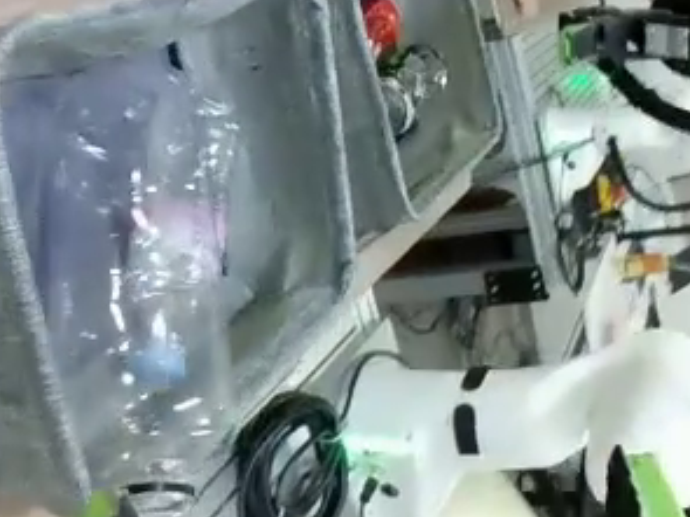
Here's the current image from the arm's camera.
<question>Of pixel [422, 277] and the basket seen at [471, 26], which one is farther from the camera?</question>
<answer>Farther: pixel [422, 277]</answer>
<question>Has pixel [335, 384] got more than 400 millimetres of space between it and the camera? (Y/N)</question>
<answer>Y</answer>
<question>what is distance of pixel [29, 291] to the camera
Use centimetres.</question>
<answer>29.3 centimetres.</answer>
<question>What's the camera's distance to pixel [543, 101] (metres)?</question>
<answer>2.011 metres from the camera.</answer>
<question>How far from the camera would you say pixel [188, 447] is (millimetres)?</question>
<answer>Estimated at 409 millimetres.</answer>
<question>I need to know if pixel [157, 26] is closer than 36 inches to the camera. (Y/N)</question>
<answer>Y</answer>
